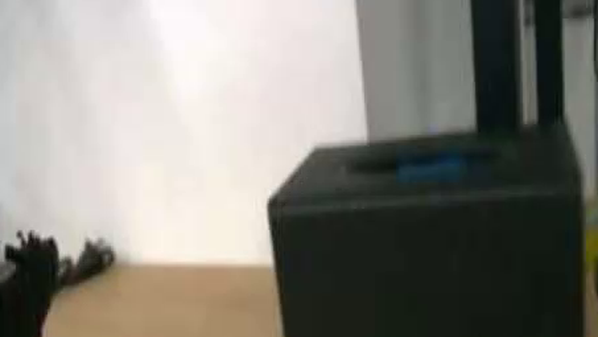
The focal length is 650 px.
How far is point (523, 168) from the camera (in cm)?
41.0
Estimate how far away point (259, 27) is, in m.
0.587
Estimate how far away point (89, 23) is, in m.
0.675
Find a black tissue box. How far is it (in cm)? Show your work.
Position in the image: (434, 246)
Endpoints: (276, 268), (582, 240)
Size in the image = sqrt((582 - 276)^2 + (268 - 240)^2) = 307 px
Physical size: about 19.3 cm
Distance from the camera = focal length * physical size / size in the image = 650 * 19.3 / 307 = 40.9 cm
